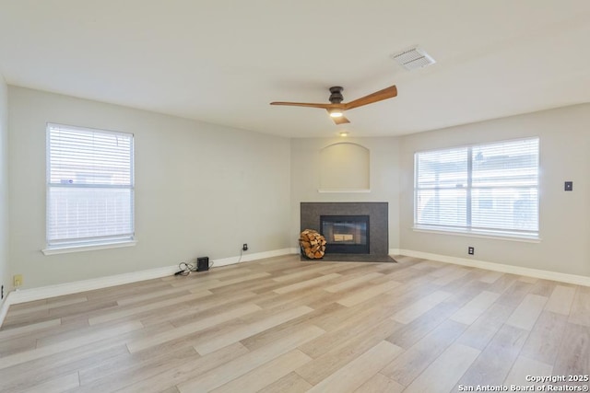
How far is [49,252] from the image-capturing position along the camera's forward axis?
324cm

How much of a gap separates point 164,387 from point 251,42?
2500 mm

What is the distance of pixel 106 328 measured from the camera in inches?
98.7

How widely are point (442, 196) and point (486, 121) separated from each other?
140 centimetres

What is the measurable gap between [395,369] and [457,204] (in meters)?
3.84

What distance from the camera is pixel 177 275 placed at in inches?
162

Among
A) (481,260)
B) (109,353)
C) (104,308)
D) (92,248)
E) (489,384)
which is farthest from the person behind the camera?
(481,260)

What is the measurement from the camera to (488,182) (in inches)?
178

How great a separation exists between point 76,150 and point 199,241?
2029 mm

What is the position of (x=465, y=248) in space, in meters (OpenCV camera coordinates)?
(2.89, 0.88, 4.74)

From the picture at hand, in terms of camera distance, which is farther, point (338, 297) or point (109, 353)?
point (338, 297)

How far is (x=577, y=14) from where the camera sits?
186 centimetres

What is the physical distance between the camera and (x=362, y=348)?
217 cm

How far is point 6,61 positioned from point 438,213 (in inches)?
239

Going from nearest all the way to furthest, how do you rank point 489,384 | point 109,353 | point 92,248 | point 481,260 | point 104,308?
1. point 489,384
2. point 109,353
3. point 104,308
4. point 92,248
5. point 481,260

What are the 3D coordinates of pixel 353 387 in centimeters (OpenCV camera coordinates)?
(36, 119, 174)

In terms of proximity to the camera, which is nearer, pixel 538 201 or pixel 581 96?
pixel 581 96

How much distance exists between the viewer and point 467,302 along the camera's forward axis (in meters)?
3.10

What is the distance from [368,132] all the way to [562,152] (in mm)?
2764

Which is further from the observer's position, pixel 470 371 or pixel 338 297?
pixel 338 297

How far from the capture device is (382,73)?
109 inches

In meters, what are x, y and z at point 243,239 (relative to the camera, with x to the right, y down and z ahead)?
(-0.92, 0.78, 5.03)

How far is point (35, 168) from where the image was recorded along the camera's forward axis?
3.19 meters
